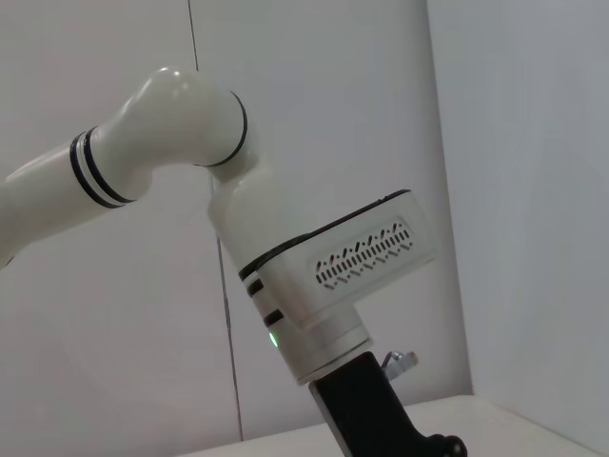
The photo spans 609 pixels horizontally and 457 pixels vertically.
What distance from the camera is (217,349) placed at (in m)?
0.80

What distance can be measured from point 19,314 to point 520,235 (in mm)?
637

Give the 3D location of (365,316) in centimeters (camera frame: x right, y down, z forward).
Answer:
(8.0, 12.6, 83.9)

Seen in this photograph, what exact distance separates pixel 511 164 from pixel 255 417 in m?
0.48

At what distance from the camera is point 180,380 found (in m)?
0.79

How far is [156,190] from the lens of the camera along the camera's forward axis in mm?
765

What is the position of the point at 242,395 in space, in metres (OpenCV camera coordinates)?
(-0.096, 0.231, 0.807)

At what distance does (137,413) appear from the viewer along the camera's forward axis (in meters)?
0.78

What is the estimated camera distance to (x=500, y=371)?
2.585ft

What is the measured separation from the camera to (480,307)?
811mm

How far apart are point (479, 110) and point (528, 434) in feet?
1.35

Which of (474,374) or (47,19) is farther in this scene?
(474,374)

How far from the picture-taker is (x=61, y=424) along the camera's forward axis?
76.3 centimetres

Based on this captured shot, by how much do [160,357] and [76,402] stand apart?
4.69 inches

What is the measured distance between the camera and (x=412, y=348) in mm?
856

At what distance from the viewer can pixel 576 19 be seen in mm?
583

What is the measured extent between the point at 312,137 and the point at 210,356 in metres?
0.33

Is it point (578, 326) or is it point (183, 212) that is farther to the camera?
point (183, 212)

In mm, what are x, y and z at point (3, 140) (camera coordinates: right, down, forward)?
(-382, -111, 722)

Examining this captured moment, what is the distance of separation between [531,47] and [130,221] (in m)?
0.53

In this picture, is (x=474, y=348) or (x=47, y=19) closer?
(x=47, y=19)
